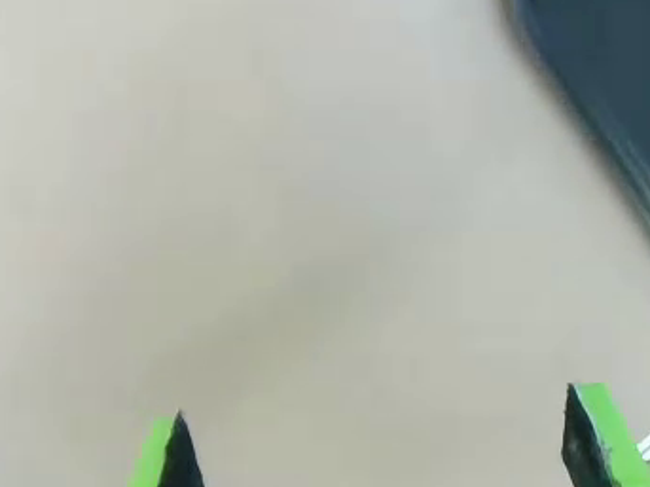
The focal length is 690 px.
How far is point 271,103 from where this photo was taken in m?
0.313

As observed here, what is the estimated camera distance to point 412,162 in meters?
0.328

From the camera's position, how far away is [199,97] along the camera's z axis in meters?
0.308

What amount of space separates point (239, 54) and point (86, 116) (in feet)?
0.254

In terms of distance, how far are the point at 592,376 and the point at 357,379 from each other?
137mm

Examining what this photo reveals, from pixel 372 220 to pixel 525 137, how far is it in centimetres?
8.9

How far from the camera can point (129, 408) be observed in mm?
340

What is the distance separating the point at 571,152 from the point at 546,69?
0.151 ft

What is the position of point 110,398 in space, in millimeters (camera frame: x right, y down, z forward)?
(-111, 81, 338)

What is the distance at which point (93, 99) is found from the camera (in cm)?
30.2

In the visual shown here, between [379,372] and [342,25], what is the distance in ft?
0.574

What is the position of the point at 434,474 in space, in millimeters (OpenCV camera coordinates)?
(60, 132, 372)

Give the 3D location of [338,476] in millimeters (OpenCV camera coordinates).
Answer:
(6, 128, 364)

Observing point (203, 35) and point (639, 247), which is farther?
point (639, 247)

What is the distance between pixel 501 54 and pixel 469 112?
0.034 m

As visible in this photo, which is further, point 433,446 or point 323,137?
point 433,446

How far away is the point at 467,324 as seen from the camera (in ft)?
1.155

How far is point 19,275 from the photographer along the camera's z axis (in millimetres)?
317

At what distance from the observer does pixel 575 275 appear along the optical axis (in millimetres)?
354

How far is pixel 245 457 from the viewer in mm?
355
